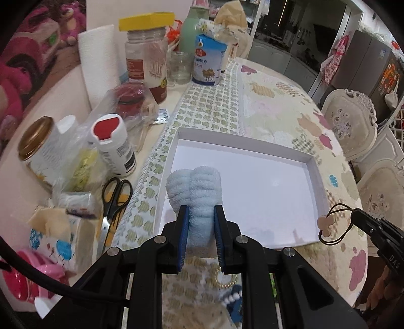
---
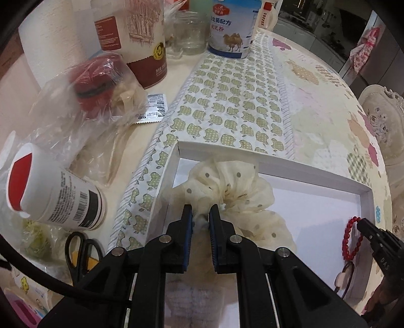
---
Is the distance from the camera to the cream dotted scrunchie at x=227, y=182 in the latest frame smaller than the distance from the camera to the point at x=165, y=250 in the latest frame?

no

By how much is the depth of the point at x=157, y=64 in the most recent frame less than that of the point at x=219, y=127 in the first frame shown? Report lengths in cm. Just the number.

16.3

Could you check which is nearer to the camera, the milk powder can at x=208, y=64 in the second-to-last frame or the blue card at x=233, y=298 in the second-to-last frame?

blue card

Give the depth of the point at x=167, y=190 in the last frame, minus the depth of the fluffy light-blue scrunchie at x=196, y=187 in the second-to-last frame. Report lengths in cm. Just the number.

2.2

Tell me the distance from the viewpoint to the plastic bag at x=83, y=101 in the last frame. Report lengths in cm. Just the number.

12.7

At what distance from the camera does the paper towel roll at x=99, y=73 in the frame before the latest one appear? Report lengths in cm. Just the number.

22.2

